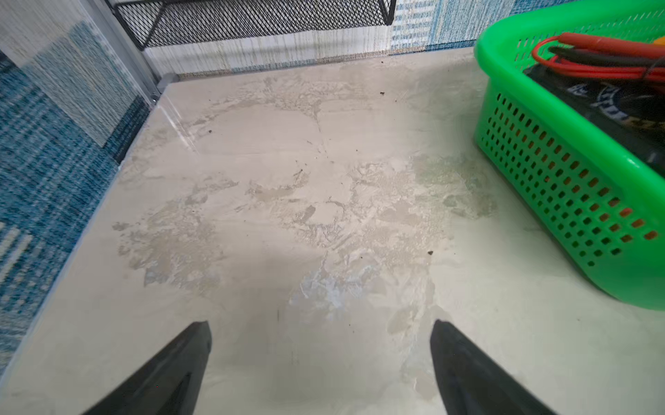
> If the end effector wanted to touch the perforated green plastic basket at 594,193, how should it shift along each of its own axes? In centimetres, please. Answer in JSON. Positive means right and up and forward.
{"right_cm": 17.5, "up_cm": 2.5, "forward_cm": 7.2}
